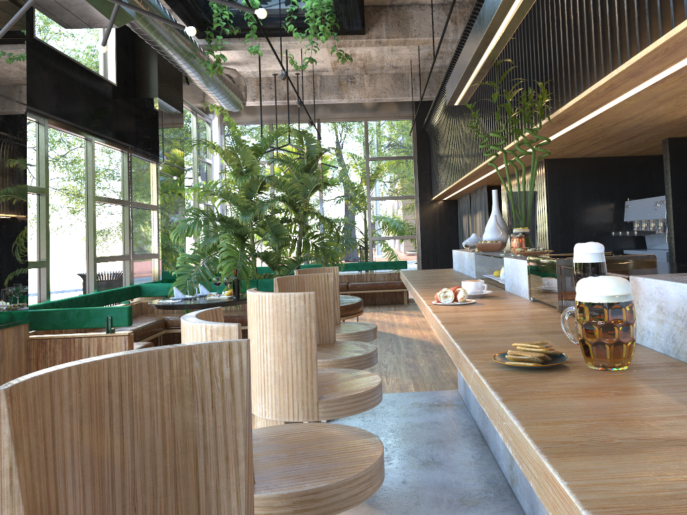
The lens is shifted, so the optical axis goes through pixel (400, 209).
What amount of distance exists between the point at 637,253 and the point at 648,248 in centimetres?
34

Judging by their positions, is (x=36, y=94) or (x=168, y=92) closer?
(x=36, y=94)

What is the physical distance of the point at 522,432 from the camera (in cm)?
78

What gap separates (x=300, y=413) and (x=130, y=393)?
1.23m

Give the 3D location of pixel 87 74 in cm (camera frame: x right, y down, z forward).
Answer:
(-342, -148, 651)

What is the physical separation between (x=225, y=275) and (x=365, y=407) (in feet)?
17.5

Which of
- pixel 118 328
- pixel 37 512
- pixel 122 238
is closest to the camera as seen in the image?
pixel 37 512

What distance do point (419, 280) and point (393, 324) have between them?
5.67 metres

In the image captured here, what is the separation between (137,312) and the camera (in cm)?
749

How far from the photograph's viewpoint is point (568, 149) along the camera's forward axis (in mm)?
5280

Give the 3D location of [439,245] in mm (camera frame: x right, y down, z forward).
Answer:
(777, 705, 11915)

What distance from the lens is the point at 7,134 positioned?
4563 mm

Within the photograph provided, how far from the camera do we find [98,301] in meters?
6.46

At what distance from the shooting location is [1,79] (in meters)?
4.51

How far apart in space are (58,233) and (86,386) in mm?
5856

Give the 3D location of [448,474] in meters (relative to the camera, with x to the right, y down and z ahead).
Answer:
(0.24, 1.29, 2.91)

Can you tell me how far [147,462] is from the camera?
3.55 ft

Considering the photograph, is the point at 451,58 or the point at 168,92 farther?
the point at 168,92

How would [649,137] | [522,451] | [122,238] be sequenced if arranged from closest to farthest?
[522,451], [649,137], [122,238]

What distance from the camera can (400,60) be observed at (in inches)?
415

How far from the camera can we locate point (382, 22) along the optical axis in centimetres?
801

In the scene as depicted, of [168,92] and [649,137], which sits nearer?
[649,137]

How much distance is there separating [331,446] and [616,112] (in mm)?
2793
